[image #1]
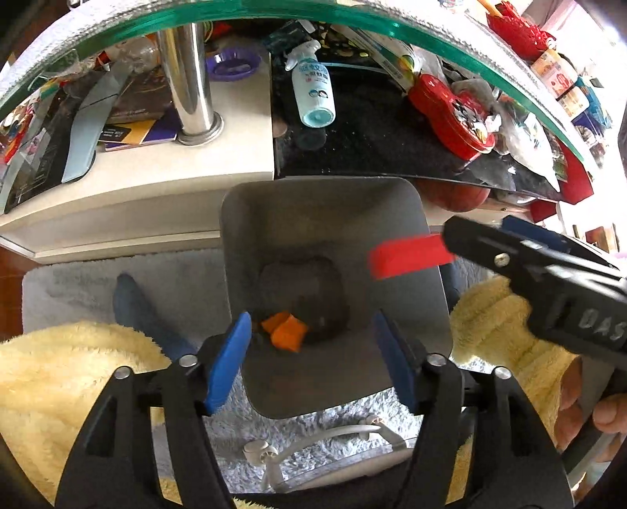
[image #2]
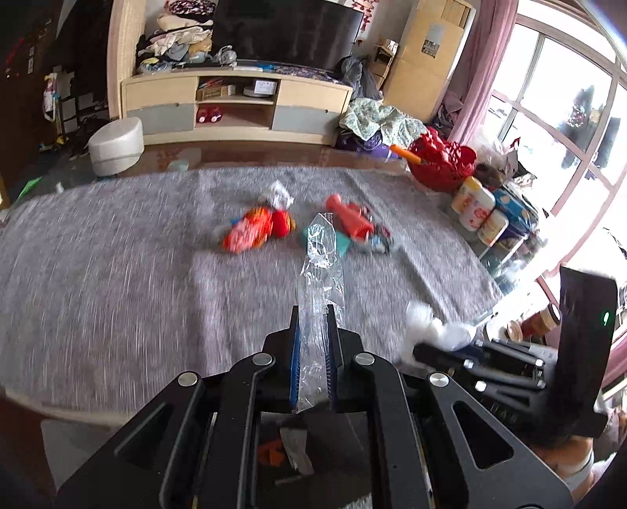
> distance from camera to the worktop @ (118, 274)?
about 222 mm
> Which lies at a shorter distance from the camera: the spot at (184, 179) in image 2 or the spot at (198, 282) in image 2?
the spot at (198, 282) in image 2
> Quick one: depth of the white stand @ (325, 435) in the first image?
about 299 mm
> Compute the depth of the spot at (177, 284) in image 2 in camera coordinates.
about 242 mm
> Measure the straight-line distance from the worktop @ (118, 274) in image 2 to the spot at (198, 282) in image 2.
about 113 mm
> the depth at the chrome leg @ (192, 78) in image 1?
about 138 mm
